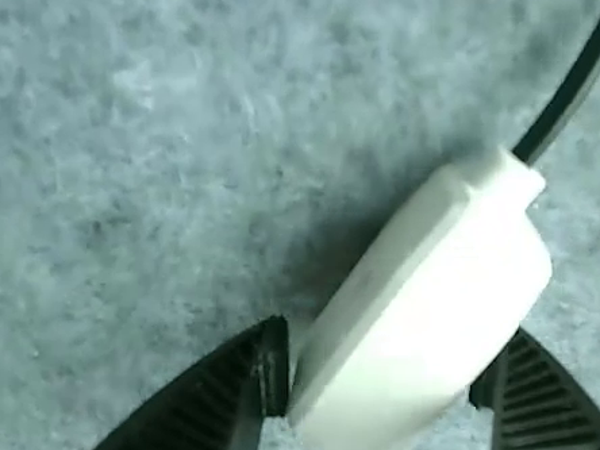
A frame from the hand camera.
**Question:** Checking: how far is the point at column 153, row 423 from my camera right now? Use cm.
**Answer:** 9.2 centimetres.

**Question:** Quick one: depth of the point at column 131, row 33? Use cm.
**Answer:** 10.0 centimetres.

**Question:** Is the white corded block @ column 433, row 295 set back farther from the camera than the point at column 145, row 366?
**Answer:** Nope.

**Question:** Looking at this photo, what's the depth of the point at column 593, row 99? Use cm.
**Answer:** 9.7 centimetres.

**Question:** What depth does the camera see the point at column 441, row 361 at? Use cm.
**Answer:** 9.9 centimetres.

